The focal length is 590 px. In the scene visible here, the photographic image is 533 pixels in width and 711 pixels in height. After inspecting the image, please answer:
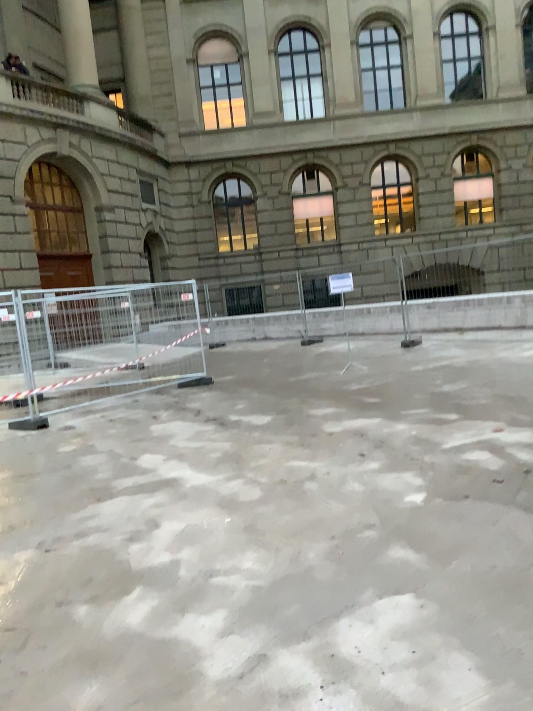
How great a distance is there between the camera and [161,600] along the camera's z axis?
2.94 metres

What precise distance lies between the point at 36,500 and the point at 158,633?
2.69m

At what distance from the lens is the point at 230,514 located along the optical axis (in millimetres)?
4059

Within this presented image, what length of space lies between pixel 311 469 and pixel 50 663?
2734 millimetres

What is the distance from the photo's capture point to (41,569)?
3494 millimetres

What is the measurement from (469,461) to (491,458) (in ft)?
0.57

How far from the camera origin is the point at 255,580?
304 cm

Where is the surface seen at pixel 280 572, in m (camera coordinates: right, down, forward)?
(0.08, 1.18, 3.10)

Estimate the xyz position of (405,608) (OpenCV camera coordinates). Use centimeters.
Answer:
(62, 115, 261)

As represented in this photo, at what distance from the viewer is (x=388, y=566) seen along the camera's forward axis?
3023 millimetres

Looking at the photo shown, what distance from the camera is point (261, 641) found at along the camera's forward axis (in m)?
2.47

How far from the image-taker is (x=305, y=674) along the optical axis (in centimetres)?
221

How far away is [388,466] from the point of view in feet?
15.3

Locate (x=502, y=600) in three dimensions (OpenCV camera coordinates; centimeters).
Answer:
(104, 111, 259)

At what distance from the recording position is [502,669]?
2137mm
